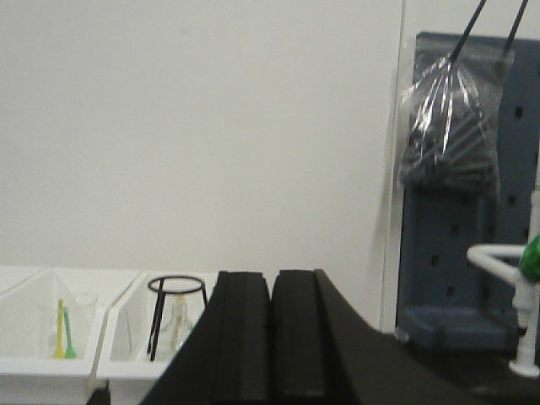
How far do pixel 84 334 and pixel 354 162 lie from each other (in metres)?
0.537

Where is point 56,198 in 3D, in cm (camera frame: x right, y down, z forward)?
(-39.1, 1.7, 76.8)

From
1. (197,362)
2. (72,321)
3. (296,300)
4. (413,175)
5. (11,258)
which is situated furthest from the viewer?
(11,258)

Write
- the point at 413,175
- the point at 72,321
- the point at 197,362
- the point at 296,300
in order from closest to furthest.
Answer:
the point at 197,362 < the point at 296,300 < the point at 72,321 < the point at 413,175

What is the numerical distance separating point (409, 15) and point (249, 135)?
373 mm

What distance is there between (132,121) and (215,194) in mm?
204

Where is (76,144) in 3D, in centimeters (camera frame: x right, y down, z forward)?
(-35.2, -8.2, 76.4)

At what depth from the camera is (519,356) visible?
67.1cm

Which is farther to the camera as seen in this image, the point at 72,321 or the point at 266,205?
the point at 266,205

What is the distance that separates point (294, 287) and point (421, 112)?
2.300 ft

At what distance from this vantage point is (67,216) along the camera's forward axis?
772mm

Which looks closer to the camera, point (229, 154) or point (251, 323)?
point (251, 323)

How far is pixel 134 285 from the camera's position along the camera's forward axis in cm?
64.4

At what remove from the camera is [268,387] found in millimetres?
71

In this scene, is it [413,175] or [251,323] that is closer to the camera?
[251,323]

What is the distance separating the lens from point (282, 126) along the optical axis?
30.82 inches

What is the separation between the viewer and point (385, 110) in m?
0.793

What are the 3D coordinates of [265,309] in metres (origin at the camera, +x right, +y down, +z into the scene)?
(-0.001, 0.027, 0.094)

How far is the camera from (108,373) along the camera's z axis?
1.610 feet

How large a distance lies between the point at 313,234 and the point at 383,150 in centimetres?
21.1

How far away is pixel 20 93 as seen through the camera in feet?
2.473

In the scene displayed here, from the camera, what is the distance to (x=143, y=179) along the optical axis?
0.775 metres

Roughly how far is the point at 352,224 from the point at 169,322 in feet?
1.270
